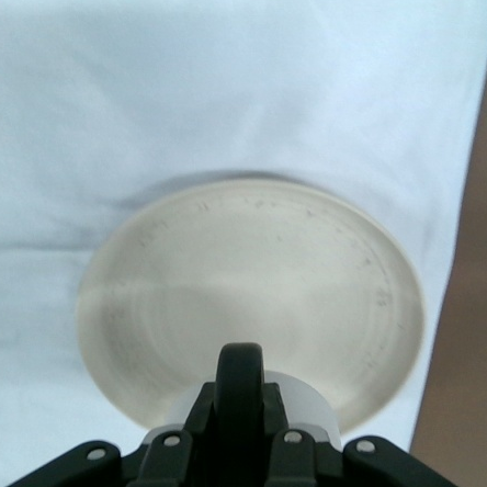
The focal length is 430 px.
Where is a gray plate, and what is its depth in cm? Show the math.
Location: (278, 282)
Endpoints: (77, 301), (423, 305)
Apparent size = sqrt((423 - 77)^2 + (305 - 301)^2) = 346 px
Physical size ≈ 23.3 cm
Distance = focal length * physical size / apparent size = 430 * 23.3 / 346 = 29.0 cm
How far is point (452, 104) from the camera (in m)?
0.240
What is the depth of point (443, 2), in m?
0.218
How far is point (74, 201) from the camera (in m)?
0.263
